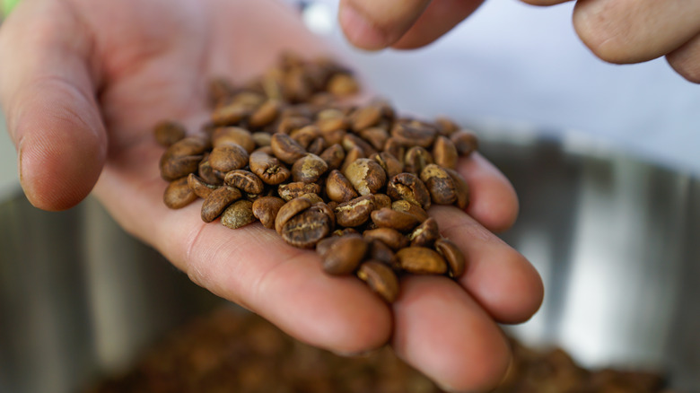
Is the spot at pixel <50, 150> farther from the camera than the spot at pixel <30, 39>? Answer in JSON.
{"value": false}
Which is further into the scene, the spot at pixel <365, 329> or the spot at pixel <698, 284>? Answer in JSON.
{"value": "spot at pixel <698, 284>"}
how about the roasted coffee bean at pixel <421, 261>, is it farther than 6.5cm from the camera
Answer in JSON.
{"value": true}
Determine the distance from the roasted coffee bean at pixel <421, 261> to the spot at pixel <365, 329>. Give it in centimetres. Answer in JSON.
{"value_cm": 2.4}
